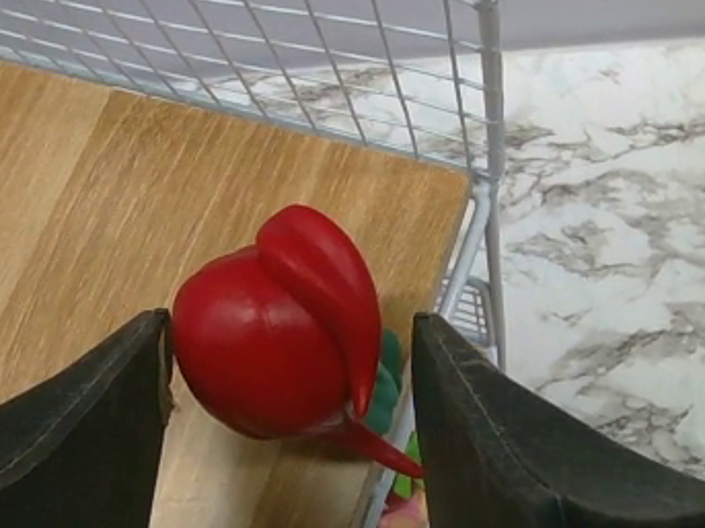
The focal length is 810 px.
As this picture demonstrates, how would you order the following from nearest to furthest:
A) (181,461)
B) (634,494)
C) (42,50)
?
(634,494) → (181,461) → (42,50)

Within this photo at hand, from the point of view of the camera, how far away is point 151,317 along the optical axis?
13.9cm

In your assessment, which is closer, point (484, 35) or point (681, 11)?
point (484, 35)

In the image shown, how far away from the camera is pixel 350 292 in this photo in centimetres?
13.2

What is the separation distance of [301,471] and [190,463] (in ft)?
0.078

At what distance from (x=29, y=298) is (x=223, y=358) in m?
0.079

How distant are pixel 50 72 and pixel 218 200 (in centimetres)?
6.5

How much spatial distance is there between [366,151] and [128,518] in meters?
0.097

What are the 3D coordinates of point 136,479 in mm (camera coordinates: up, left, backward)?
(-33, 33, -122)

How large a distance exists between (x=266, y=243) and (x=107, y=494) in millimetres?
48

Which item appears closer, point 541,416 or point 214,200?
point 541,416

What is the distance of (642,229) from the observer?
1.937ft

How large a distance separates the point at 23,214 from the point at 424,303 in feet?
0.334

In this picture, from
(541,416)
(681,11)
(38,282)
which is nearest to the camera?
(541,416)

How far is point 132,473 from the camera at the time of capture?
11.9cm

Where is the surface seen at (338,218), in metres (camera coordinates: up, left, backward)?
(0.010, 0.003, -0.178)

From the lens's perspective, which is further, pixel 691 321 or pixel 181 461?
pixel 691 321

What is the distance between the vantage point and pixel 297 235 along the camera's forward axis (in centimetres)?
13.4

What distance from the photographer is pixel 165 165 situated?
192 mm

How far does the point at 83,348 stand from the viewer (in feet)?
0.590

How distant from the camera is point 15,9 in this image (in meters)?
0.189

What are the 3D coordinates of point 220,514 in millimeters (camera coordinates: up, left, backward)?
(-50, 26, -162)

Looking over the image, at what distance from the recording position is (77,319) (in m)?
0.182
